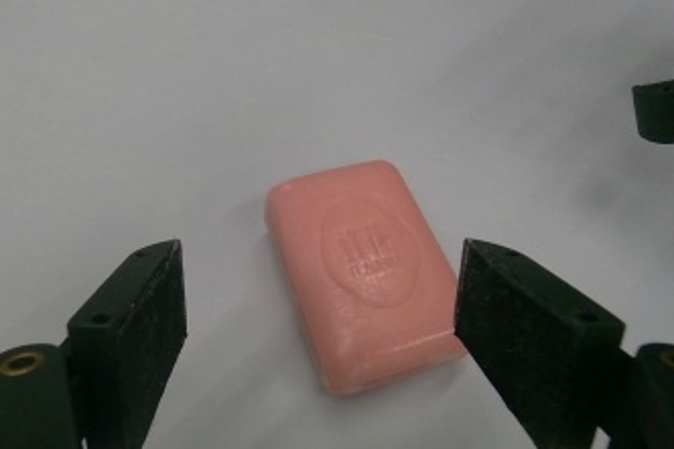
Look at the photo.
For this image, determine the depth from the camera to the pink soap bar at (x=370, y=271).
Approximately 14.4 cm.
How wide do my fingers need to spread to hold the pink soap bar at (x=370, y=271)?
Approximately 5.2 cm.
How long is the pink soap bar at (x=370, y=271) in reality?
Approximately 7.6 cm.
